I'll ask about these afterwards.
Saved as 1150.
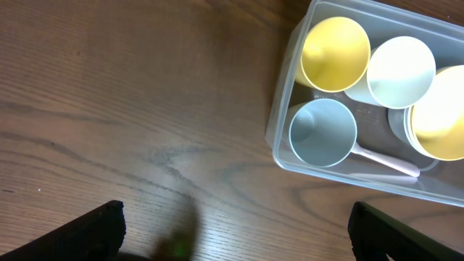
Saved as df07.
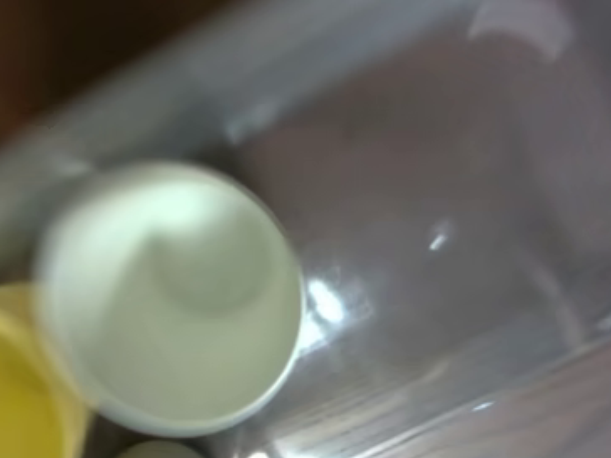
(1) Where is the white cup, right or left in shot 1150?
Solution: right
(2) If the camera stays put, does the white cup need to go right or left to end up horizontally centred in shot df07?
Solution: right
